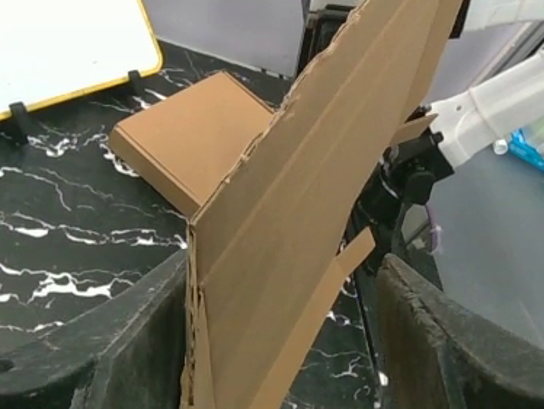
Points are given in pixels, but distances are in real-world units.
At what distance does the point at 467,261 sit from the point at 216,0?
0.49 m

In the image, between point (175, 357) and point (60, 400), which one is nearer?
point (60, 400)

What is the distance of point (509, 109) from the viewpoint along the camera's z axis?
584 millimetres

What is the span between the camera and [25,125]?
1.785ft

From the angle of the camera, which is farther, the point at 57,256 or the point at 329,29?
the point at 57,256

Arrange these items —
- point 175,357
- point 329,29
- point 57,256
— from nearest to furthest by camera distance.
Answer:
point 175,357 < point 329,29 < point 57,256

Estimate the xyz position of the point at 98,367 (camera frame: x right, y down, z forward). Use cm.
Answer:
(-2.3, 2.1, 7.6)

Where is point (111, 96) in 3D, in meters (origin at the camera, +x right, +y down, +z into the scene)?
(-0.185, -0.124, 0.661)

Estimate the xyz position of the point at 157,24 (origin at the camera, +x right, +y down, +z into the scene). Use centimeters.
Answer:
(-16.0, -25.3, 79.9)

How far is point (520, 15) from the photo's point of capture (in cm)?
48.5

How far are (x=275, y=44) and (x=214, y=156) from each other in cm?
28.7

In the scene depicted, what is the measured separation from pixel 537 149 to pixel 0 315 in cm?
90.7

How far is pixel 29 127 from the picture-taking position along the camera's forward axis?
1.800ft

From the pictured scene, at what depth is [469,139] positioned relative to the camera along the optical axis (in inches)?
23.98

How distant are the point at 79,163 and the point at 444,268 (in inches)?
18.19

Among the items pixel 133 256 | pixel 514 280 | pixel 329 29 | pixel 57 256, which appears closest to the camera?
pixel 329 29

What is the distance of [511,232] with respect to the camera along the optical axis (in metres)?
0.86

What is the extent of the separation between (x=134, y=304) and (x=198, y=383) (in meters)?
0.03

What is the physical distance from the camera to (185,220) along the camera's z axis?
1.958 feet

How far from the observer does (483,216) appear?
85.4 centimetres

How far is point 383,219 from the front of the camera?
0.70 meters

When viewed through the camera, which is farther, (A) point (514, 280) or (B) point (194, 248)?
(A) point (514, 280)
